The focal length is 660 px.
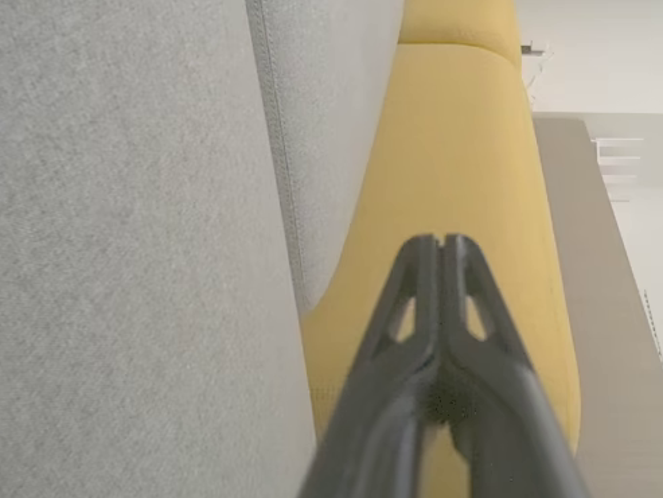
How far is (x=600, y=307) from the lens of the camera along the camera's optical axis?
1.28 m

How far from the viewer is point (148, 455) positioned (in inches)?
10.82

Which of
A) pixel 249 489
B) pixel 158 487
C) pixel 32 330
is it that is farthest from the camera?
pixel 249 489

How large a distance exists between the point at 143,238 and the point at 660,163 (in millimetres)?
2063

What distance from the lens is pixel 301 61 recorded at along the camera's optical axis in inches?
24.60

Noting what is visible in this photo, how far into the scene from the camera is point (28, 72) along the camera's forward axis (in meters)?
0.20

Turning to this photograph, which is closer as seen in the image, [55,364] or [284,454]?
[55,364]

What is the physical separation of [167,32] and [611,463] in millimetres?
991

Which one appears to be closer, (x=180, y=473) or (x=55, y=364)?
(x=55, y=364)

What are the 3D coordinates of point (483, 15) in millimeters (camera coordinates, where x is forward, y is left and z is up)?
(1725, -413, 639)

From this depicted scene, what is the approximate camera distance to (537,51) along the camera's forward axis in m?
2.31

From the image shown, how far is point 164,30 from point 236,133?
0.316ft

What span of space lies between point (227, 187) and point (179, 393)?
106 millimetres

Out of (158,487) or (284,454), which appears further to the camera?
(284,454)

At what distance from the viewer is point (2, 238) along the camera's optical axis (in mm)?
191

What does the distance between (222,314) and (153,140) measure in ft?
0.34

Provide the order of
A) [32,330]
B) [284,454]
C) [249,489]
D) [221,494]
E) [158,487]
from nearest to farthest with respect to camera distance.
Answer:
[32,330]
[158,487]
[221,494]
[249,489]
[284,454]

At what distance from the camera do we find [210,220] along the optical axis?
32.6 cm

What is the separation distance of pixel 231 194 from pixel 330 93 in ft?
1.21

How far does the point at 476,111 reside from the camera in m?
1.32

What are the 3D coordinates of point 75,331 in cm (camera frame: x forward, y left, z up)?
(22.5, 8.0, -2.6)

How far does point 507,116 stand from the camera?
4.323 ft

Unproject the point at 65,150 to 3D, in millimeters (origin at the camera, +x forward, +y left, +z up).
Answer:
(214, 80, 31)
